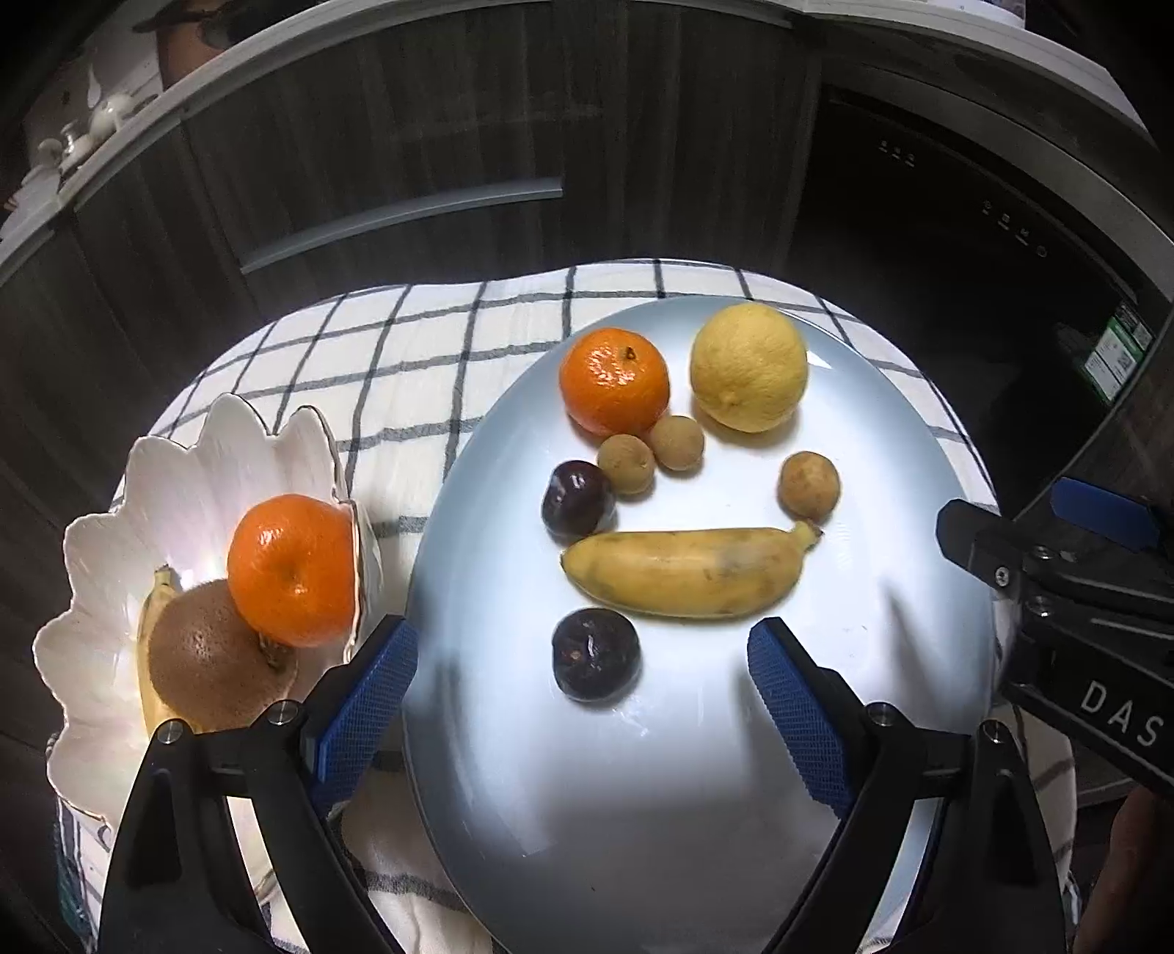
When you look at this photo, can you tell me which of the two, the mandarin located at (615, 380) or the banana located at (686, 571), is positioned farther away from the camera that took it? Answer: The mandarin.
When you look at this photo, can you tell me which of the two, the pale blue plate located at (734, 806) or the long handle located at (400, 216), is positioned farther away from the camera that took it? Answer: The long handle.
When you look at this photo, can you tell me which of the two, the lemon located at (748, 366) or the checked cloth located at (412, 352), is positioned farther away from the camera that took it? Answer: The checked cloth.
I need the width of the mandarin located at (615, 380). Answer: Around 4.5 centimetres.
